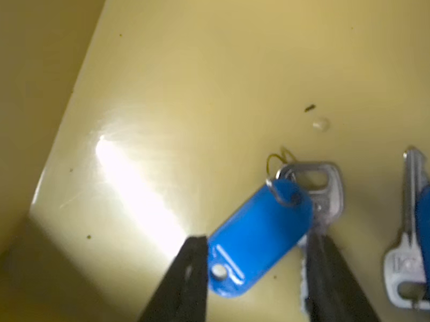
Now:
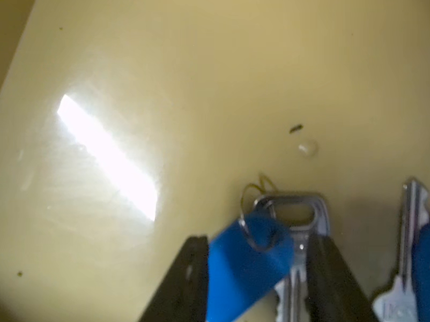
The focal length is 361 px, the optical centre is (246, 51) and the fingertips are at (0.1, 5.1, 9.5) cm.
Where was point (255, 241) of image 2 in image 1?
[282, 198]
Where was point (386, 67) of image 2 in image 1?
[383, 54]
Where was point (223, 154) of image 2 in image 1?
[251, 130]
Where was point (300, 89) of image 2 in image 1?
[314, 75]
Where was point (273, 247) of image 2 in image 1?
[296, 205]
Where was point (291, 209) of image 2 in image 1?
[309, 175]
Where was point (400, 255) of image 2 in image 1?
[405, 214]
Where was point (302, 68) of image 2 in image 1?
[313, 58]
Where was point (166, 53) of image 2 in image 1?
[203, 50]
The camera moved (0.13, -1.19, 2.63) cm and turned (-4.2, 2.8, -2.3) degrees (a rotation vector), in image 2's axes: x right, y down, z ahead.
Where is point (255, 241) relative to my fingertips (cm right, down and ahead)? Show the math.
Match in image 1: (282, 198)
Lens distortion: small
Without the rotation = (282, 198) rotated by (4.2, -2.8, 2.3) degrees = (258, 169)
Parallax in y = 169 − 241 = -72 px
Pixels from centre = 169 − 51 = 118 px
Depth = (focal length × move down − pixels from centre × move ahead) ÷ parallax = (361 × (-1.19) − 118 × 2.63) ÷ (-72) = (-429.59 − 310.34) ÷ (-72) = -739.93 ÷ (-72) = 10.3 cm
Right of the camera ≈ 0.2 cm
Down from the camera ≈ 5.1 cm
Offset = (right, down, depth) − fingertips = (0.2, 5.1, 10.3) − (0.1, 5.1, 9.5) = (0.1, 0.0, 0.8) cm
Would the fingertips close on that exact spot? maybe
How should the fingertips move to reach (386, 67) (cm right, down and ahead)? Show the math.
Match in image 1: (383, 54)
Lens distortion: small
Without the rotation = (383, 54) rotated by (4.2, -2.8, 2.3) degrees = (364, 33)
Parallax in y = 33 − 67 = -34 px
Pixels from centre = 33 − 51 = -18 px
Depth = (focal length × move down − pixels from centre × move ahead) ÷ parallax = (361 × (-1.19) − (-18) × 2.63) ÷ (-34) = (-429.59 − (-47.34)) ÷ (-34) = -382.25 ÷ (-34) = 11.2 cm
Right of the camera = (x − centre x) × depth ÷ focal length = (386 − 246) × 11.2 ÷ 361 = 4.3 cm
Down from the camera = (y − centre y) × depth ÷ focal length = (67 − 51) × 11.2 ÷ 361 = 0.5 cm
Offset = (right, down, depth) − fingertips = (4.3, 0.5, 11.2) − (0.1, 5.1, 9.5) = (4.2, -4.6, 1.7) cm
Would the fingertips close on that exact spot? no
